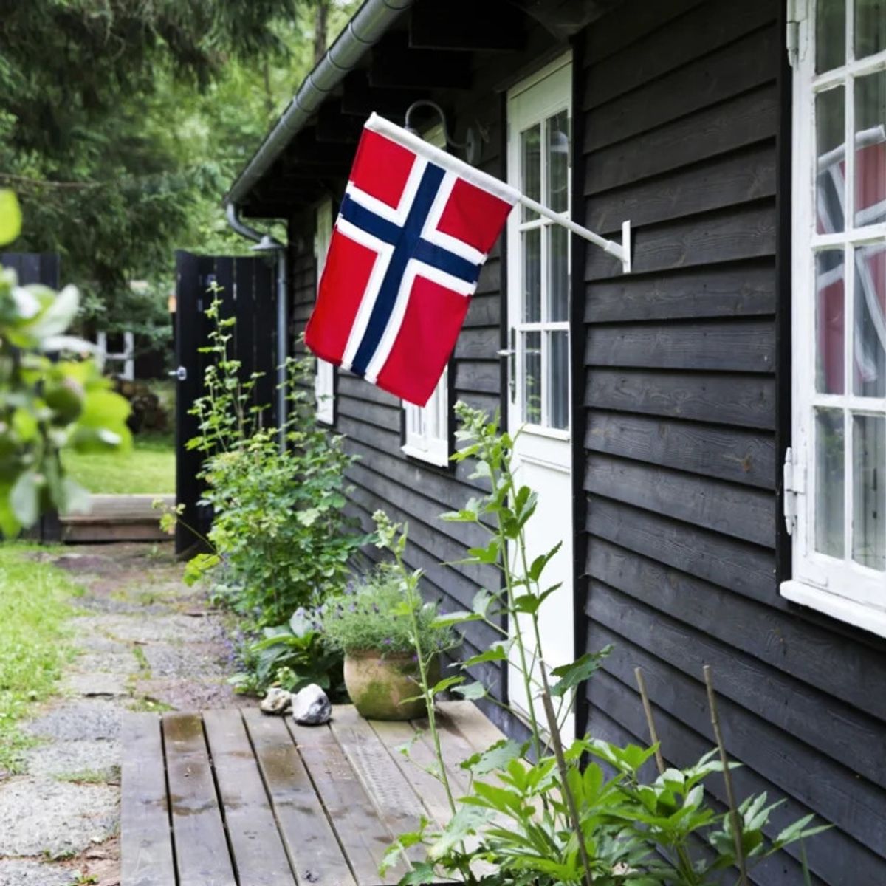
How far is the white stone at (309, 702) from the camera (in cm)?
526.2
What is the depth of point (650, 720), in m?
3.066
